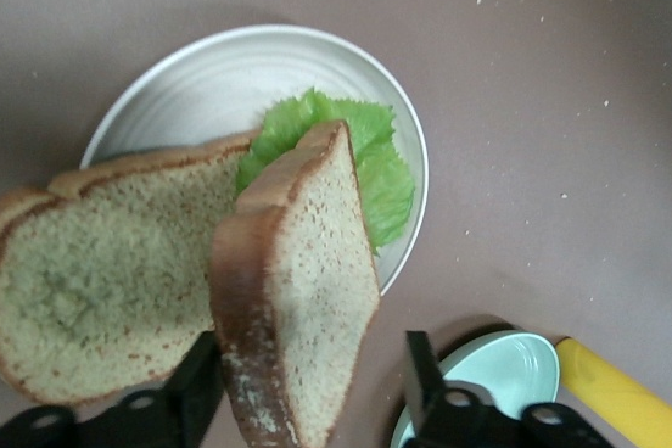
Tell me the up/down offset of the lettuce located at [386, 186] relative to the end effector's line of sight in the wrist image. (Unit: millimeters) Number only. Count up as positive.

45

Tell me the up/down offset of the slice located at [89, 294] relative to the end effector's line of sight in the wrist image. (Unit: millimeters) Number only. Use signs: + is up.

10

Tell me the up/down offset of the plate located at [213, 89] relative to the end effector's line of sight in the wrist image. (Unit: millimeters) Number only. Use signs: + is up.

98

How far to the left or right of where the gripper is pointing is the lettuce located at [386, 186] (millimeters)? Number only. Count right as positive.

35

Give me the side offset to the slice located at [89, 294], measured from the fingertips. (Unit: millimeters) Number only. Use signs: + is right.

-95

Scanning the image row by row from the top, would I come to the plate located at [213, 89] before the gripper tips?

yes

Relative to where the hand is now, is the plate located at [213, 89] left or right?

left

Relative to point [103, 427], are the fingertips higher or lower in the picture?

higher

